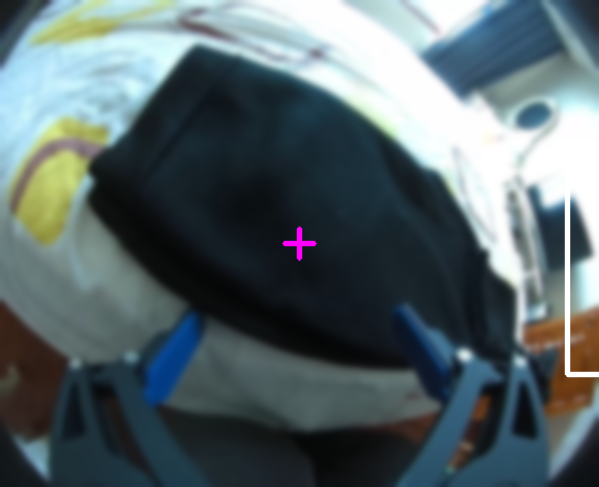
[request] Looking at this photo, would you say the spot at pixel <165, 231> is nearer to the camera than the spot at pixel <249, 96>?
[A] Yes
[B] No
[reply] [A] Yes
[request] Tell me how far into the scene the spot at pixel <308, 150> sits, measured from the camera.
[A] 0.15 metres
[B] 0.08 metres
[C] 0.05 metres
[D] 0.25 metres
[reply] [A] 0.15 metres
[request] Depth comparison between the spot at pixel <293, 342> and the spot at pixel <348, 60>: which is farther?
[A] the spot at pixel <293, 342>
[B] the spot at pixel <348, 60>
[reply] [B] the spot at pixel <348, 60>
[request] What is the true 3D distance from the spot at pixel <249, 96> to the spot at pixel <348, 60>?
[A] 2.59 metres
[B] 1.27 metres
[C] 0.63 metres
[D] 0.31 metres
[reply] [D] 0.31 metres
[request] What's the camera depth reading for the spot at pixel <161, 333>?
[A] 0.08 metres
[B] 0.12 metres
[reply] [A] 0.08 metres
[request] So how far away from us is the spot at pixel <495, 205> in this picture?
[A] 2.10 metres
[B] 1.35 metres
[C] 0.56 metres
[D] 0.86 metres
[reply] [C] 0.56 metres
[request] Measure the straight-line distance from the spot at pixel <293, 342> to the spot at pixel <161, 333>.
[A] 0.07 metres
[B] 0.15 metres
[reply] [A] 0.07 metres
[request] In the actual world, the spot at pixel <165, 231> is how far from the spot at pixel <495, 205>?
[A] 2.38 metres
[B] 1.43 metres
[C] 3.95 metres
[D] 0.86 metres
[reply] [D] 0.86 metres
